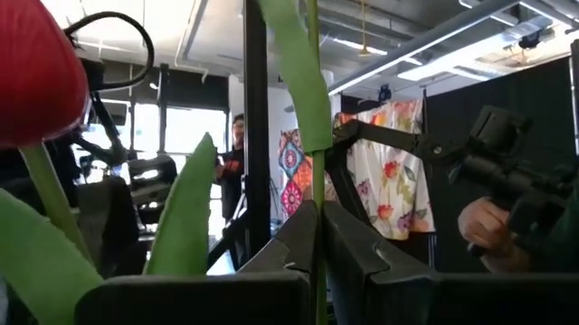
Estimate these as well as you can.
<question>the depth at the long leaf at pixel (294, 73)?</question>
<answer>Around 0.11 meters.</answer>
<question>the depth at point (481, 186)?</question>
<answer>Around 0.46 meters.</answer>
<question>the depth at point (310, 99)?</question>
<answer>Around 0.11 meters.</answer>
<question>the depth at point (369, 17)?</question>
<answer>Around 3.44 meters.</answer>
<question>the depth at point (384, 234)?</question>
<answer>Around 2.36 meters.</answer>
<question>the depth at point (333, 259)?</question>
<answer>Around 0.08 meters.</answer>
